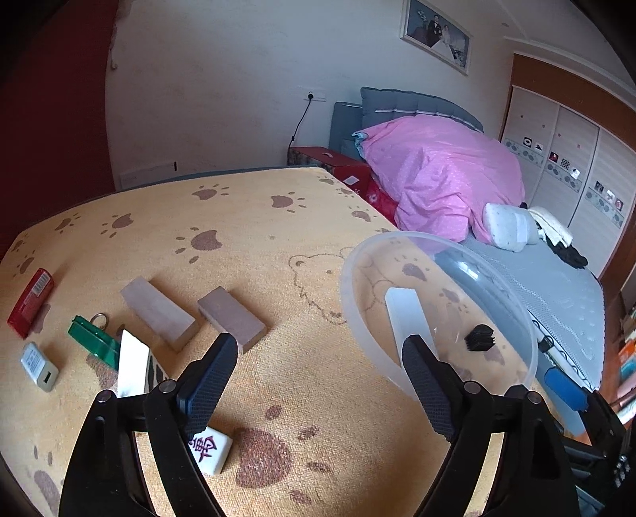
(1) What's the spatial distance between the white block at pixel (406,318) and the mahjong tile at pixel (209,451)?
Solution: 18.7 cm.
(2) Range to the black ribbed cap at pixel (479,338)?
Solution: 19.4 cm.
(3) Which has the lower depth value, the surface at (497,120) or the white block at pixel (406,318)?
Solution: The white block at pixel (406,318).
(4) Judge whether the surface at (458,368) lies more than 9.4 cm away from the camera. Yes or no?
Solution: Yes.
